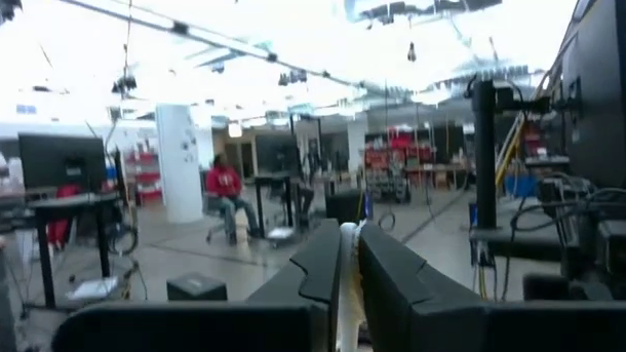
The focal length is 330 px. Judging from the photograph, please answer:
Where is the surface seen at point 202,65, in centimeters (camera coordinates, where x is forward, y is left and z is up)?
(546.3, 181.1, 182.2)

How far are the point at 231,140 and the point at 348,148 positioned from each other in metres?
1.966

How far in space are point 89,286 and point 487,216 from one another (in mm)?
3413

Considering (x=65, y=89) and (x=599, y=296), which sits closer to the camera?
(x=599, y=296)

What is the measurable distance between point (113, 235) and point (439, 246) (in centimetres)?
334.5

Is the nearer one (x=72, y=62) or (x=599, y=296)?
(x=599, y=296)

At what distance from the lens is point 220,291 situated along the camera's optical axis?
106.04 inches

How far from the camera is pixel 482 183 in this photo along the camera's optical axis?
34.47 inches

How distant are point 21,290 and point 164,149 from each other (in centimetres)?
278.2

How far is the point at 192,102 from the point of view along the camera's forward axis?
18.131 feet

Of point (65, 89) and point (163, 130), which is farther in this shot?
point (163, 130)

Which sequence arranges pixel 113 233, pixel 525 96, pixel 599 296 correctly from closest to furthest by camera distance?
pixel 599 296 < pixel 525 96 < pixel 113 233

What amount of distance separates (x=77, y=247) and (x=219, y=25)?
337.1cm

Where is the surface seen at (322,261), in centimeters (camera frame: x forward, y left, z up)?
(7.6, -0.2, -1.9)

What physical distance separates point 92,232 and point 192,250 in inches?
47.13

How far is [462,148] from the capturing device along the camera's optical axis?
17.402 feet

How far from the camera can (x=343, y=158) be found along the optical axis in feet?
17.898

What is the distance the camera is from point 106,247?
10.284 feet

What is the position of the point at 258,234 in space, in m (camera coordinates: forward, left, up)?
(4.568, 0.749, -0.801)

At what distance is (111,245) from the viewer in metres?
3.254

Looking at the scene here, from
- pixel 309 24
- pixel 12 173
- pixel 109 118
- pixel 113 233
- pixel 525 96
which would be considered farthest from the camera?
pixel 109 118

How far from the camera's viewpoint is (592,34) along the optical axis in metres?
0.772

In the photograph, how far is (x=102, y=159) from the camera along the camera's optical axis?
3.044 meters
